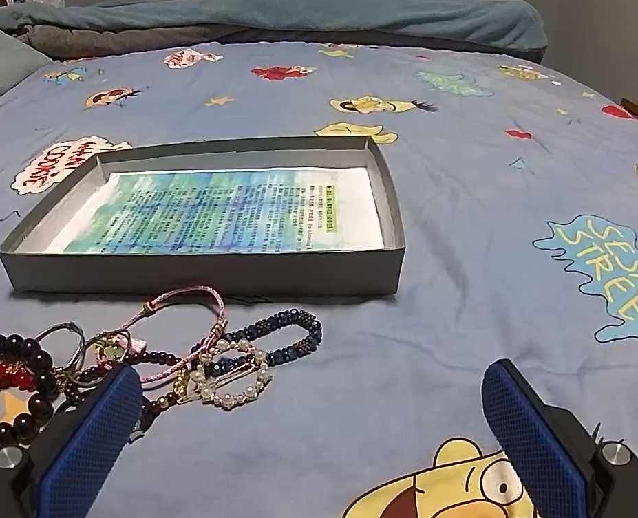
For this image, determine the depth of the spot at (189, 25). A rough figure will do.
1.06 meters.
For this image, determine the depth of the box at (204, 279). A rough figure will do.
0.26 meters.
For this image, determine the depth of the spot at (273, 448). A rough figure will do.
0.18 meters.
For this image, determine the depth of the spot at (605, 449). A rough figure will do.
0.06 meters.
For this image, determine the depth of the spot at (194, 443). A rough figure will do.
0.18 meters.
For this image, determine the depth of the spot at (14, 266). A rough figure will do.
0.26 meters.
